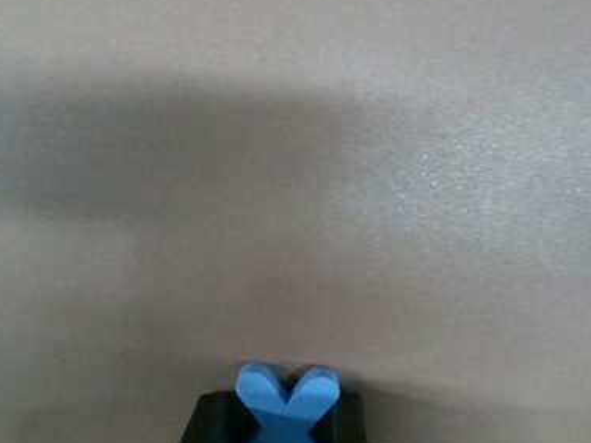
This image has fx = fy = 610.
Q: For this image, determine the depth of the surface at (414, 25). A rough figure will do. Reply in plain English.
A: About 146 mm from the camera.
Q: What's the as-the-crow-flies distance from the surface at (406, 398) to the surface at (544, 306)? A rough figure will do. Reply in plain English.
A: Estimated: 43 mm.
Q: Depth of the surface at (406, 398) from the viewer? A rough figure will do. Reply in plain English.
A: Looks like 158 mm.
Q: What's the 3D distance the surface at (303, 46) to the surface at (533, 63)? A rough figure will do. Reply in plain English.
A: They're about 57 mm apart.
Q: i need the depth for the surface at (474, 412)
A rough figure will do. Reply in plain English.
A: Roughly 159 mm.
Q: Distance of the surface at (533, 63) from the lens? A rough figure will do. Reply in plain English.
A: The surface at (533, 63) sits about 147 mm away.
